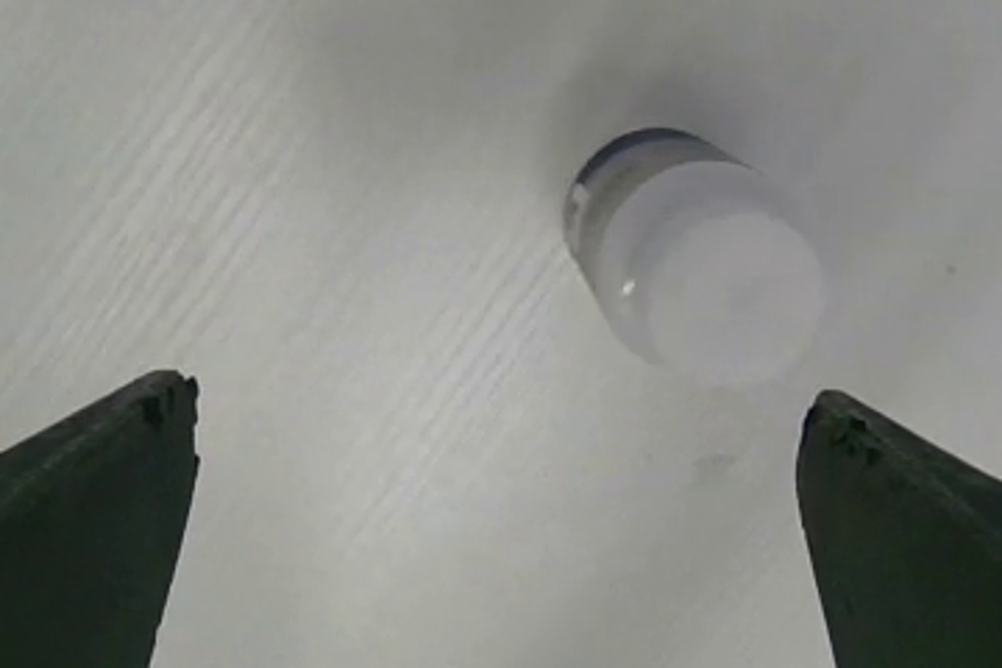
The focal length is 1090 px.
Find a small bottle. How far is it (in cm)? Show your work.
Location: (702, 268)
Edges: (605, 309), (788, 208)
Apparent size = √((788 − 605)² + (309 − 208)²) = 209 px
True size ≈ 4.6 cm
Depth = focal length × true size / apparent size = 1090 × 4.6 / 209 = 24.0 cm
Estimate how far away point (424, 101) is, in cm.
29.6
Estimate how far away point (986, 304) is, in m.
0.327
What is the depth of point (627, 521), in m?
0.335
